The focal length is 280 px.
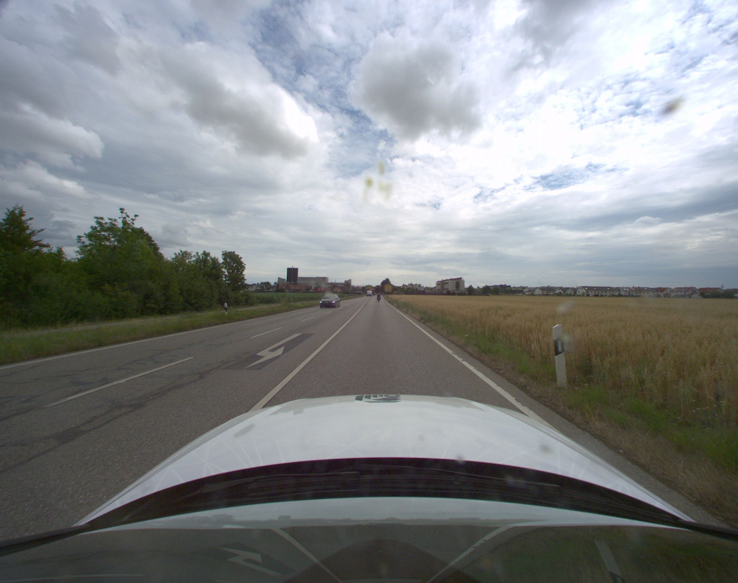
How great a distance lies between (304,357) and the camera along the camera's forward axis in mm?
6662

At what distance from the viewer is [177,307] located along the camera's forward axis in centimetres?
2154

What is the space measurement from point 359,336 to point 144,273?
1956 cm

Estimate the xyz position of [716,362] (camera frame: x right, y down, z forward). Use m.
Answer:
(4.61, 0.96, 3.72)

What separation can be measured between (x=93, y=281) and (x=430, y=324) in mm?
23531

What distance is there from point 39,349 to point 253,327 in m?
6.66

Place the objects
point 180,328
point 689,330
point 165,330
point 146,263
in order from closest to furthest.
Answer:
point 689,330, point 165,330, point 180,328, point 146,263

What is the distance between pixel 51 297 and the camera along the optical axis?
13707 millimetres

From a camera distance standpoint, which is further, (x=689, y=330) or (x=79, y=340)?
(x=79, y=340)

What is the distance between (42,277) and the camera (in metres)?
13.4

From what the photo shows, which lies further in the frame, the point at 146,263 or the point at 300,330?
the point at 146,263

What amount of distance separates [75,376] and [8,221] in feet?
54.7

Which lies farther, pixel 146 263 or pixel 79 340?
pixel 146 263

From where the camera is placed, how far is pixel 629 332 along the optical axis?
5.50 m

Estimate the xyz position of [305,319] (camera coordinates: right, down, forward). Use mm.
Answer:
(-4304, 1817, 17352)

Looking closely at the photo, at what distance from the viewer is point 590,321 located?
687 cm

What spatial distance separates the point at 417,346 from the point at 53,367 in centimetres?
857

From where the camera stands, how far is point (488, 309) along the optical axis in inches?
502

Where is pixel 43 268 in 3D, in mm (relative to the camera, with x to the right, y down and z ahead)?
(-16304, -1017, 13633)

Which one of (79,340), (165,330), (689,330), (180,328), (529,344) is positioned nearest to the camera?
(689,330)

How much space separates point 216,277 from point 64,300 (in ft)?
48.1

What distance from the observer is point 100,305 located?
1595cm

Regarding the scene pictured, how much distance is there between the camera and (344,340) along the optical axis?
30.2ft
